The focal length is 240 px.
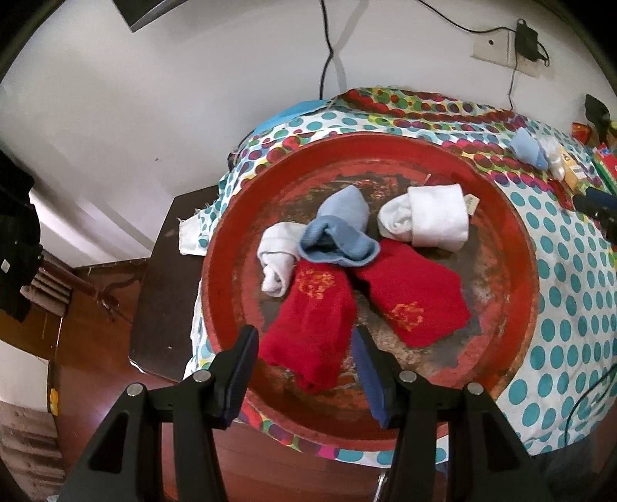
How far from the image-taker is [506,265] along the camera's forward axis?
0.582 ft

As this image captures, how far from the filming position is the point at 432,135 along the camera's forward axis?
278mm

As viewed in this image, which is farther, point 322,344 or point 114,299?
point 114,299

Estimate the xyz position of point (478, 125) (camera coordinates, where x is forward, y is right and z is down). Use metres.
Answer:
(0.276, 0.307, -0.247)

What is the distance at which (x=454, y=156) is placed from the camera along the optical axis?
8.30 inches

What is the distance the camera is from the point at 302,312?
173 mm

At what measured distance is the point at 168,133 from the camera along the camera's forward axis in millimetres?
431

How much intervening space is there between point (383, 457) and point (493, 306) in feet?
0.550

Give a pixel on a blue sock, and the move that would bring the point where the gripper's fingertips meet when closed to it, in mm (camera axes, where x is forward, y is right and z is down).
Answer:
(341, 231), offset (38, 27, -60)

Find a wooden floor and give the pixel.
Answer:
(96, 348)

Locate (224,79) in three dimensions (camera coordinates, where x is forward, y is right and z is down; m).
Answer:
(0.325, -0.150, -0.353)

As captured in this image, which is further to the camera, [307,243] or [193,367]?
[193,367]

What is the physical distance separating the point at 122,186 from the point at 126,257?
73.7 centimetres

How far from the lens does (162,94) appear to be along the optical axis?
1.097ft

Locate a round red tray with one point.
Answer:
(516,231)

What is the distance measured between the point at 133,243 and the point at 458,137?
129.1 centimetres

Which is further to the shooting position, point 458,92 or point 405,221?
point 458,92

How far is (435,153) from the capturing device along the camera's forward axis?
228mm

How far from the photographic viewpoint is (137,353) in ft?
1.380

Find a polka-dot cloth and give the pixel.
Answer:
[570,294]

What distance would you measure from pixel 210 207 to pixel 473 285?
56.0 cm
